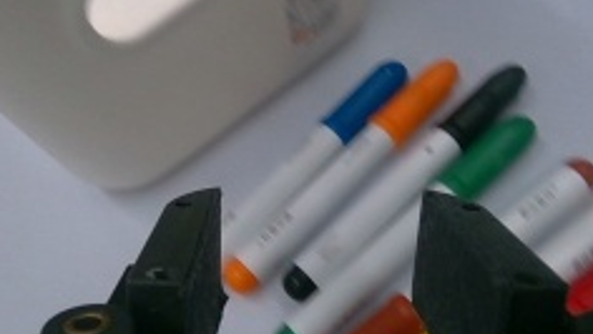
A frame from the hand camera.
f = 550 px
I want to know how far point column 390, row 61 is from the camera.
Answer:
Its depth is about 25.0cm.
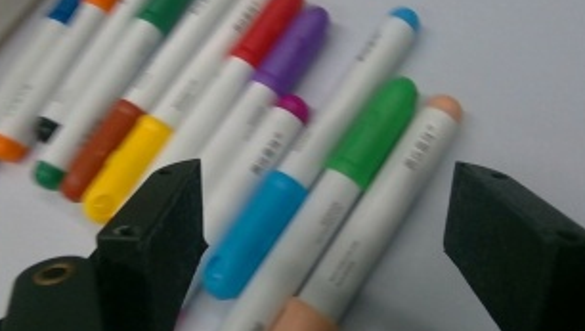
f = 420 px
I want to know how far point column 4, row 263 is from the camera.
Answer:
Its depth is about 17.6cm.
